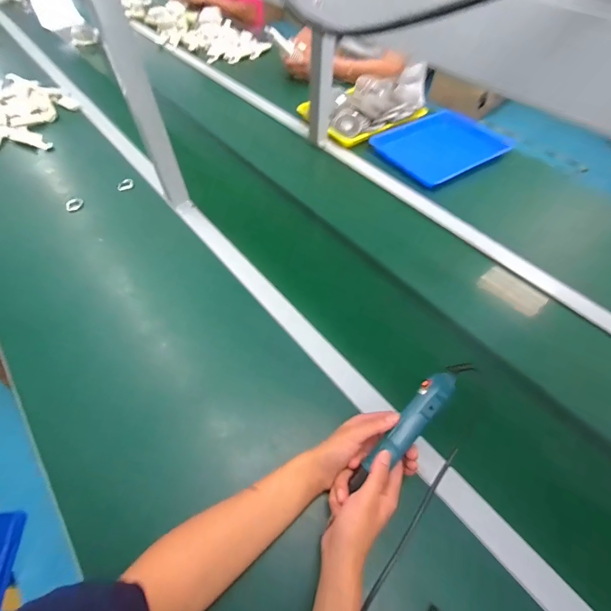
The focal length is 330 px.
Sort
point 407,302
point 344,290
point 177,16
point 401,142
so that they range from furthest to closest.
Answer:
point 177,16
point 401,142
point 344,290
point 407,302

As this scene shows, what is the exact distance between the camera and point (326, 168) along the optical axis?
97.6 cm

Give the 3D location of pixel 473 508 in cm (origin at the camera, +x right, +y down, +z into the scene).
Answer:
(22.9, 27.7, 44.4)

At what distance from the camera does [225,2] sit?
166.0cm

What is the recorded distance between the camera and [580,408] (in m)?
1.13

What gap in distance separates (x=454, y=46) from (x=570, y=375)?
135.1 cm

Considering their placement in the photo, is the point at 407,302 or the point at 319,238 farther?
the point at 319,238

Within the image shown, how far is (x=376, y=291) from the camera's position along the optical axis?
656 millimetres

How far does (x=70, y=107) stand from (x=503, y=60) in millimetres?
1278

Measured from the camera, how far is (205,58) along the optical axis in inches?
49.72

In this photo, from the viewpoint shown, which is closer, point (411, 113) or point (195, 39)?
point (411, 113)

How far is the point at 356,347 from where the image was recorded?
66.8cm

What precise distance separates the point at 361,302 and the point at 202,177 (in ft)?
1.98

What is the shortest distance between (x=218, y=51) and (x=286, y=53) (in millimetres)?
360

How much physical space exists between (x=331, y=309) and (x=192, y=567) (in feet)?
1.60

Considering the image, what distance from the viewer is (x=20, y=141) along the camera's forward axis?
0.91 metres

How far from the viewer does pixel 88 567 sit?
56.3 cm

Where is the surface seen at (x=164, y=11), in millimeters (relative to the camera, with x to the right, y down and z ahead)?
(-623, -1296, 1435)

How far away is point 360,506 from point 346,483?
0.04 meters

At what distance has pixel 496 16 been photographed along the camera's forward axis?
0.532ft

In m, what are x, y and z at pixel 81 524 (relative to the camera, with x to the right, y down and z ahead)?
(-0.405, 0.396, 0.588)

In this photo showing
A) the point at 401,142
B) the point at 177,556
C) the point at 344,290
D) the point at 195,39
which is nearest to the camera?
the point at 177,556

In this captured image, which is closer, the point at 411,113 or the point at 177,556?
the point at 177,556
